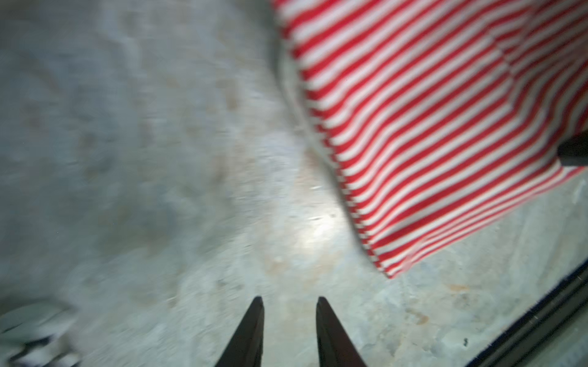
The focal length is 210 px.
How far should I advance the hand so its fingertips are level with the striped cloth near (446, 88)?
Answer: Approximately 7.0 centimeters.
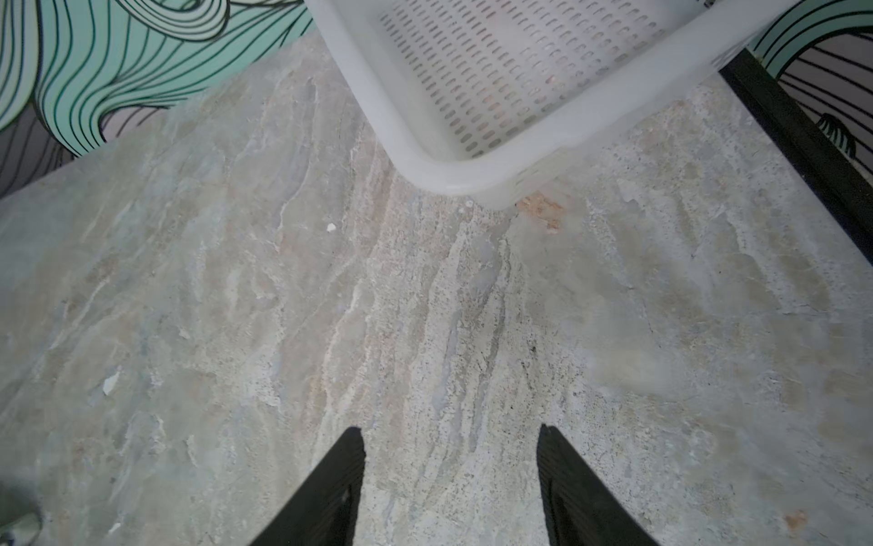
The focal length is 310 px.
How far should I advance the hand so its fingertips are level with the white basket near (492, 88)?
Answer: Approximately 22.8 centimeters.
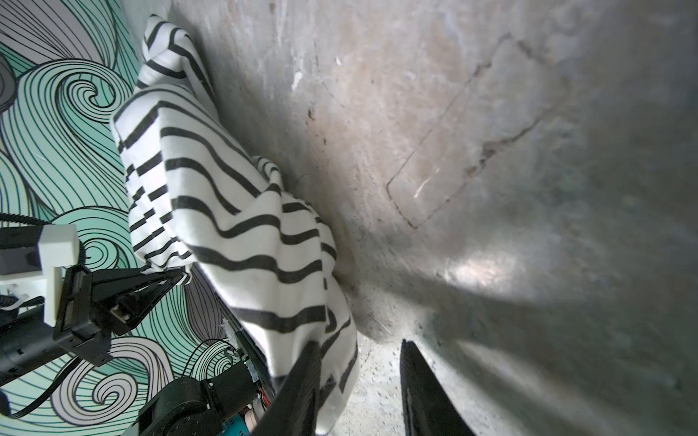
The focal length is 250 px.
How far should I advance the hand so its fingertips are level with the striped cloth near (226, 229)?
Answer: Approximately 3.2 centimeters.
